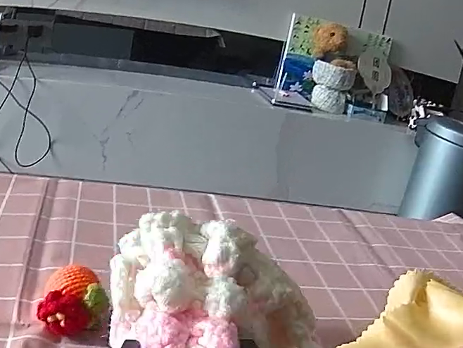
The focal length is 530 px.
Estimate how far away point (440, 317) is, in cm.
20.6
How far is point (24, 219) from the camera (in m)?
0.49
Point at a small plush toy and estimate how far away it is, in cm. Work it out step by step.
Pixel: (72, 306)
Opposite edges: (59, 336), (90, 270)
Span in pixels = sqrt((90 - 59)**2 + (336 - 270)**2) = 73 px
True span ~ 5.0 cm
Depth = focal length * true span / span in pixels = 530 * 5.0 / 73 = 36.3 cm
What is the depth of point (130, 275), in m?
0.15
